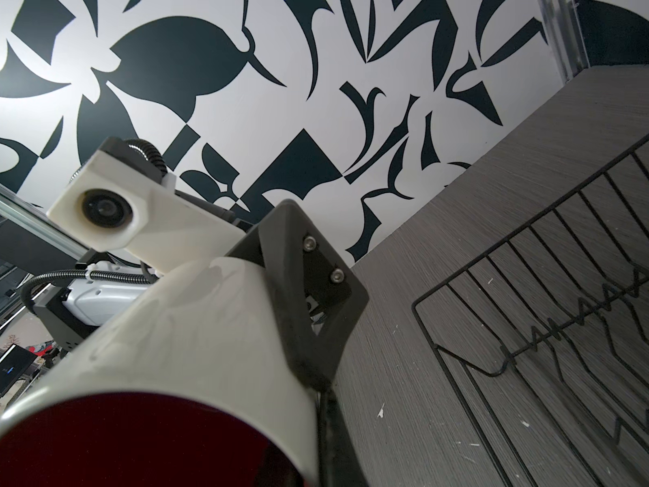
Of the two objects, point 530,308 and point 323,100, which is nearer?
point 530,308

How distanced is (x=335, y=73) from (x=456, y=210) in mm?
347

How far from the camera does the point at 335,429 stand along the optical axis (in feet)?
0.23

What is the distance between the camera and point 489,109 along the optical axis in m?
0.62

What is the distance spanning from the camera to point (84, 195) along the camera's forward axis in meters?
0.11

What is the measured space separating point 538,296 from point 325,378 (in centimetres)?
39.5

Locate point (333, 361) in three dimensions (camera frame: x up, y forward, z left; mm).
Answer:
(-37, 90, -3)

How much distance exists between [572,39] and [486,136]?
192 mm

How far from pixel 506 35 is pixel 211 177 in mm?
653

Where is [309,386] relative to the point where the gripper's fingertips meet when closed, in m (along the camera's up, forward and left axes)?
(0.011, -0.013, -0.002)

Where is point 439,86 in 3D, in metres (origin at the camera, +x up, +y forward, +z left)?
(0.305, 0.584, -0.237)

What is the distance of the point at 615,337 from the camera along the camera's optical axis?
0.975 ft

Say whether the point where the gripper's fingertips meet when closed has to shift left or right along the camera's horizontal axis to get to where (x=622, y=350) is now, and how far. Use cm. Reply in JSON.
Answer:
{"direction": "right", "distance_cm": 30.1}

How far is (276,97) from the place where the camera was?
54.2 cm

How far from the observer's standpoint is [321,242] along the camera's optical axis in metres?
0.12

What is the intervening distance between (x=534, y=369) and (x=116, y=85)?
0.76 meters

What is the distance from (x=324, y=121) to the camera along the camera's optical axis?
580 mm

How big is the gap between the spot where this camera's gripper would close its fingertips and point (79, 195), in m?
0.12

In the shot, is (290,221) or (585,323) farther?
(585,323)

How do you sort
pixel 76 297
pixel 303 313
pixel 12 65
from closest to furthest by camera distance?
pixel 303 313 → pixel 76 297 → pixel 12 65

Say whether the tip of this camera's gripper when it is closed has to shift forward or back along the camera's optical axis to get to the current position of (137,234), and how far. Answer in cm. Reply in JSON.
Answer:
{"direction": "forward", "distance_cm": 3.8}

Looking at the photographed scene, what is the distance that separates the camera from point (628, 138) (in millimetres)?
413

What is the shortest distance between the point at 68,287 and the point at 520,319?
0.53 meters

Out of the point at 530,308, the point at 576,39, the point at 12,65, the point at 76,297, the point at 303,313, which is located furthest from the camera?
the point at 576,39

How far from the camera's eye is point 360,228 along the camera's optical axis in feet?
2.36

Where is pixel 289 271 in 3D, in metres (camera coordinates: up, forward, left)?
(-0.009, 0.097, 0.013)
